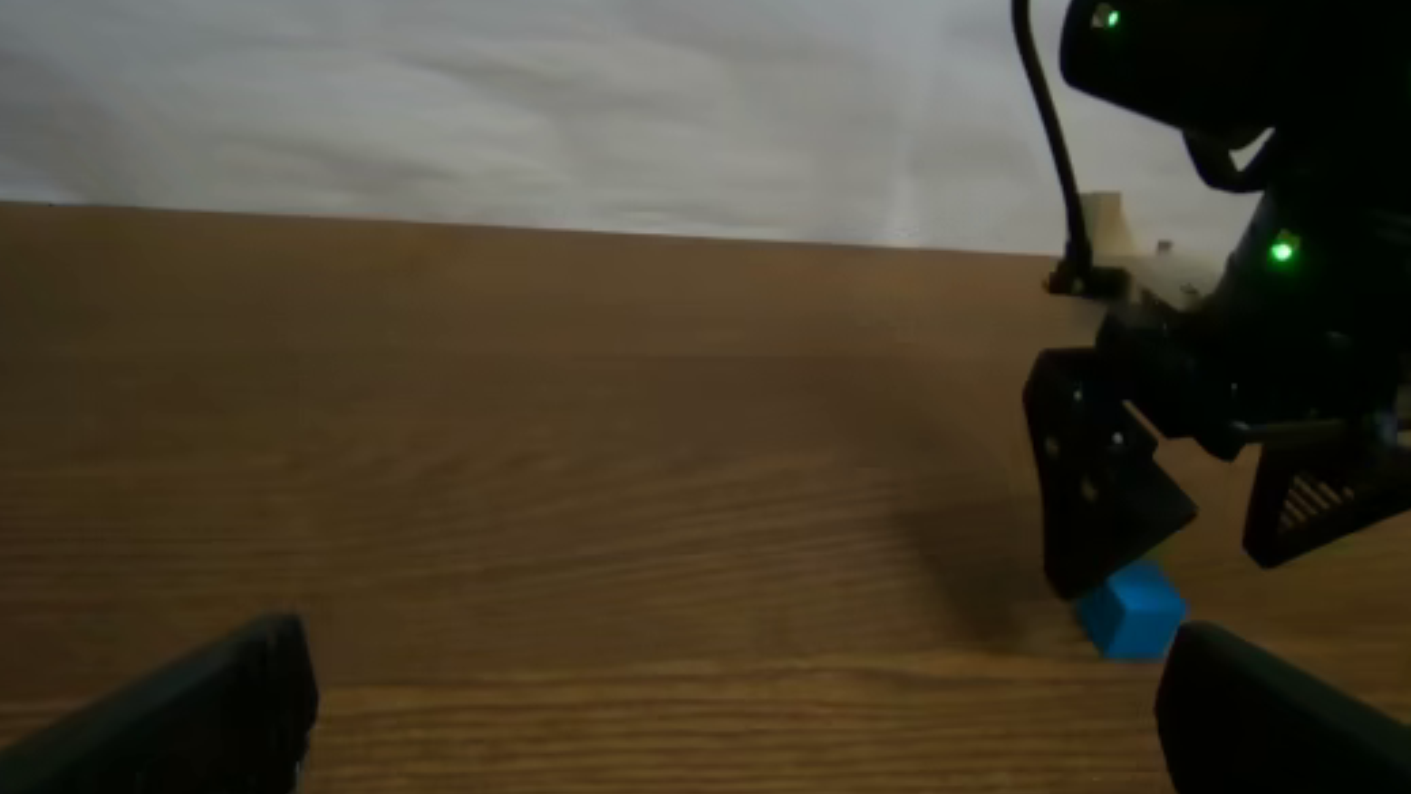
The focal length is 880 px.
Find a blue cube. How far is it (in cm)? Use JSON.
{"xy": [1135, 607], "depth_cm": 33.3}
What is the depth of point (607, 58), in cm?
57.8
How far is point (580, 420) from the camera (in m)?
0.435
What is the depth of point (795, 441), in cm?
44.2
